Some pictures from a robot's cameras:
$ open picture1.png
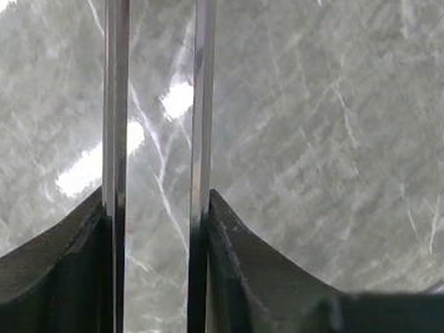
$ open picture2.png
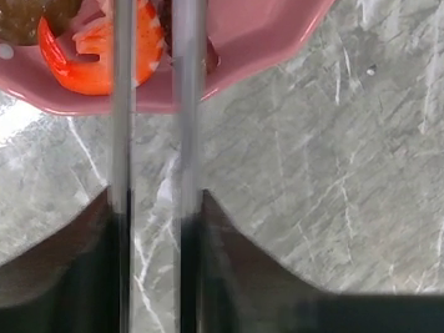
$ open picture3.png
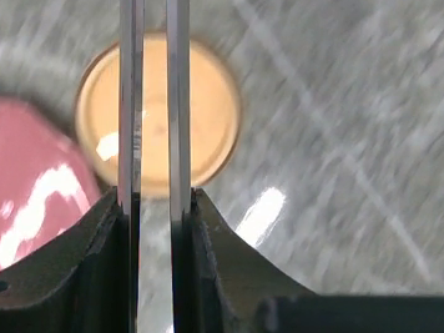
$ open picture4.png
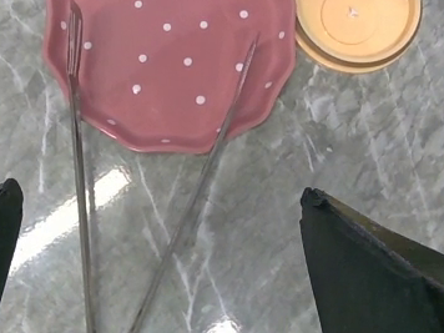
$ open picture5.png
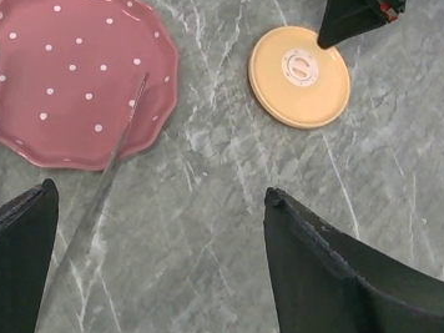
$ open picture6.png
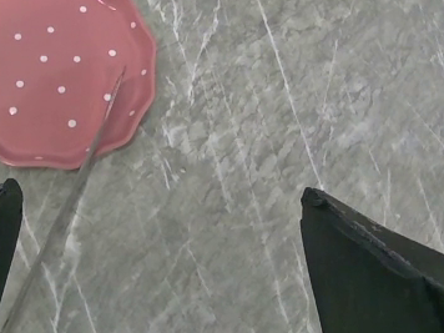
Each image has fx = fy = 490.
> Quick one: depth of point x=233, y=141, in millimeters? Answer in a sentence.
In camera coordinates, point x=233, y=141 has a depth of 487 mm.
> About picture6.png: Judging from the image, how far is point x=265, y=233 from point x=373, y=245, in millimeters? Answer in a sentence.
Point x=265, y=233 and point x=373, y=245 sit about 381 mm from each other.
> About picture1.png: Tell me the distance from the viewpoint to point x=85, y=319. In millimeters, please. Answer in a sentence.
The z-distance from the camera to point x=85, y=319 is 104 mm.
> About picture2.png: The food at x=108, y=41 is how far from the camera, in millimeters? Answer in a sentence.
As far as I can tell, the food at x=108, y=41 is 179 mm from the camera.
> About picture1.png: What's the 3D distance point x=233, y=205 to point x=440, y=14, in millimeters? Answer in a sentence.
Point x=440, y=14 lies at a distance from point x=233, y=205 of about 182 mm.
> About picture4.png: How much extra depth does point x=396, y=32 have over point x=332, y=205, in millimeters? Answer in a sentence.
From the viewpoint, point x=396, y=32 is farther than point x=332, y=205 by approximately 274 mm.
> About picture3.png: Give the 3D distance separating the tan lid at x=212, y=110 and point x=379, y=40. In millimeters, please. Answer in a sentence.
The actual distance between the tan lid at x=212, y=110 and point x=379, y=40 is close to 122 mm.
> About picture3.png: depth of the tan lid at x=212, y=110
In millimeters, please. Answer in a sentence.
The tan lid at x=212, y=110 is at a depth of 324 mm.
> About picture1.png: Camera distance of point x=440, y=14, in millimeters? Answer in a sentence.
Point x=440, y=14 appears at a camera distance of 316 mm.
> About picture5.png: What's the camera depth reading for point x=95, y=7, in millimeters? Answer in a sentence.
Relative to the camera, point x=95, y=7 sits at a depth of 469 mm.
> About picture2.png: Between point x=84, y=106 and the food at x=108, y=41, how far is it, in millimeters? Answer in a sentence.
In the real scene, the food at x=108, y=41 and point x=84, y=106 are separated by 28 mm, point to point.
